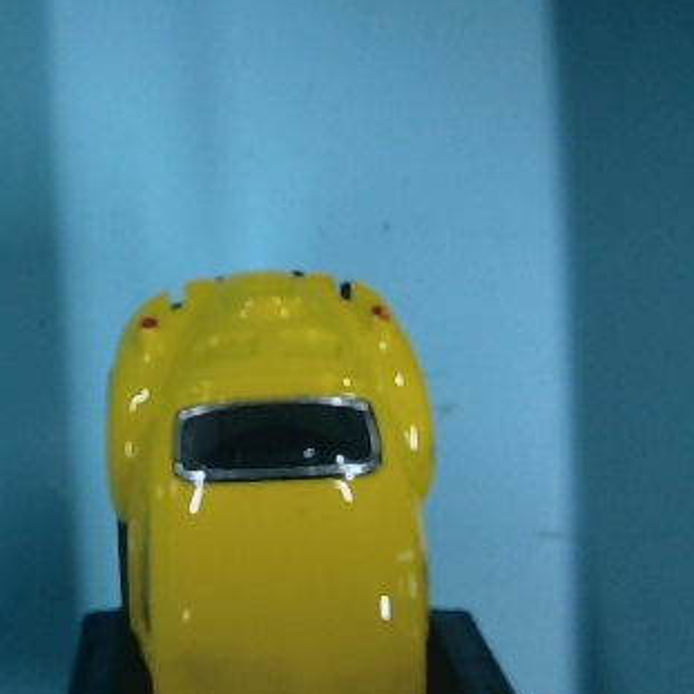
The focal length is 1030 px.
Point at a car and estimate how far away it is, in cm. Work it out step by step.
Location: (268, 402)
Edge pixels: (122, 557), (425, 548)
Span in the image = √((425 − 122)² + (557 − 548)²) = 303 px
Physical span ≈ 4.1 cm
Distance from the camera = focal length × physical span ÷ span in the image = 1030 × 4.1 ÷ 303 = 13.9 cm
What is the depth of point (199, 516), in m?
0.133
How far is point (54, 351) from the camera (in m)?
0.204
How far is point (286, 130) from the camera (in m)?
0.203
